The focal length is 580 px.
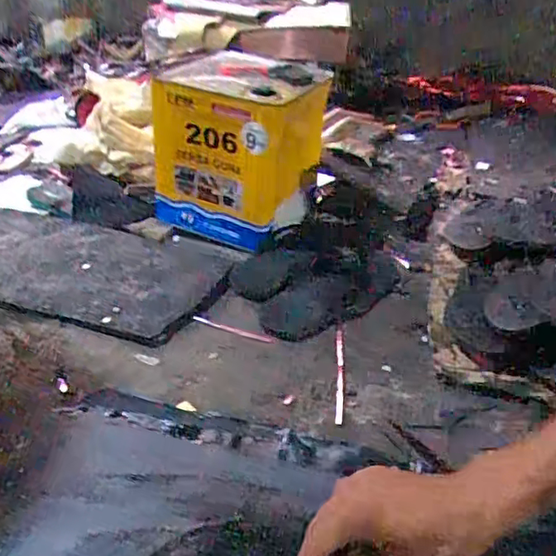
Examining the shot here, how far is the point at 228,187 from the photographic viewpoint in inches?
35.90

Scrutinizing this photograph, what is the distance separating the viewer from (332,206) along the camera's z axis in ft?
3.188

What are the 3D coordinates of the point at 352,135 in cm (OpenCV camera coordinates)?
(15.0, -28.6, 116.2)

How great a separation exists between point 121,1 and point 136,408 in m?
1.199

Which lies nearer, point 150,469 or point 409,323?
point 150,469

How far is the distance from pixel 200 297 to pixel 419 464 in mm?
402

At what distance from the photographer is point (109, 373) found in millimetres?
715

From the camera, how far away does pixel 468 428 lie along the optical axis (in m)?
0.657

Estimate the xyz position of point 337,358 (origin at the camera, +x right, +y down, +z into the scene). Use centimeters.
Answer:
(7.4, 10.1, 72.8)

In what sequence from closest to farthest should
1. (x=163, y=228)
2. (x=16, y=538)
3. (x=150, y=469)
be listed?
(x=16, y=538)
(x=150, y=469)
(x=163, y=228)

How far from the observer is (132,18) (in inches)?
59.01

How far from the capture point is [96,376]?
71.2 cm

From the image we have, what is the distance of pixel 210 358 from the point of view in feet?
2.427

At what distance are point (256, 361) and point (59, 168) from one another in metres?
0.677

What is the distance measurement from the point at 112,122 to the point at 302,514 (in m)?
0.800

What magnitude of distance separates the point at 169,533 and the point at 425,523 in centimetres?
25.1

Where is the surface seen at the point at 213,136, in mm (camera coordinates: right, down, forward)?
(-94, -207, 850)

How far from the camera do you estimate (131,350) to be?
29.39 inches

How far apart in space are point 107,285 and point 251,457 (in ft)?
1.257

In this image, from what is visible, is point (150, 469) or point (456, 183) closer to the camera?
point (150, 469)

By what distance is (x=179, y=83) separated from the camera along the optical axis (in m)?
0.829

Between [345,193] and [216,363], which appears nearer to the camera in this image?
[216,363]

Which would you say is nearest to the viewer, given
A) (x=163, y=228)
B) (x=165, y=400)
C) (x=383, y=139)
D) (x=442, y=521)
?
(x=442, y=521)
